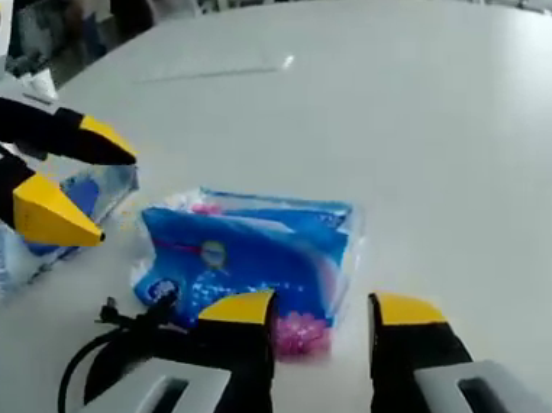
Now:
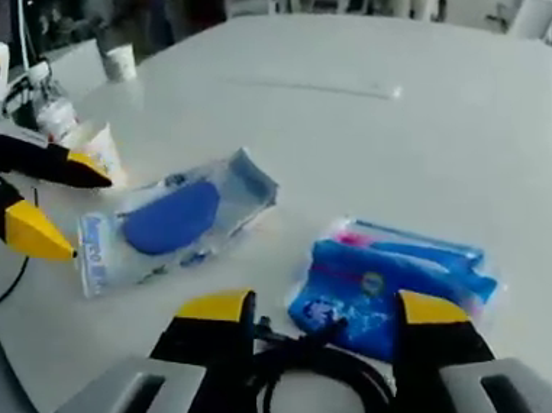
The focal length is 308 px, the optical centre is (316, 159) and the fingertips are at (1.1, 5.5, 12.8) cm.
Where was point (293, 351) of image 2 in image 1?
[138, 333]
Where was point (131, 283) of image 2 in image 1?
[24, 283]
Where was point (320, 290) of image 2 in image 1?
[166, 267]
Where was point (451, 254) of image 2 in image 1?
[310, 213]
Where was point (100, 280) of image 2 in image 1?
[4, 284]
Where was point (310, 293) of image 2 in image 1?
[159, 272]
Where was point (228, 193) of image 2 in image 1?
[105, 185]
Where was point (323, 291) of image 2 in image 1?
[168, 268]
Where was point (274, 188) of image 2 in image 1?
[134, 171]
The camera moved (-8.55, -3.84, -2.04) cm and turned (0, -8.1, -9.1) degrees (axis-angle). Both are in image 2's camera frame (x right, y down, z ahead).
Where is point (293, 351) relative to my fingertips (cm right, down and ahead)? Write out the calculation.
In image 1: (138, 333)
Lens distortion: too large to triangulate
Depth ≈ 16.4 cm
Right of the camera ≈ -1.4 cm
Down from the camera ≈ 11.9 cm
From the fingertips = (right, down, depth) − fingertips = (-1.4, 11.9, 16.4) − (1.1, 5.5, 12.8) = (-2.5, 6.4, 3.6) cm
Between the fingers? no
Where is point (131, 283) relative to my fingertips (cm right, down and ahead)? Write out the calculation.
In image 1: (24, 283)
Lens distortion: too large to triangulate
Depth ≈ 22.0 cm
Right of the camera ≈ -16.4 cm
Down from the camera ≈ 11.0 cm
From the fingertips = (right, down, depth) − fingertips = (-16.4, 11.0, 22.0) − (1.1, 5.5, 12.8) = (-17.5, 5.5, 9.2) cm
Between the fingers? no
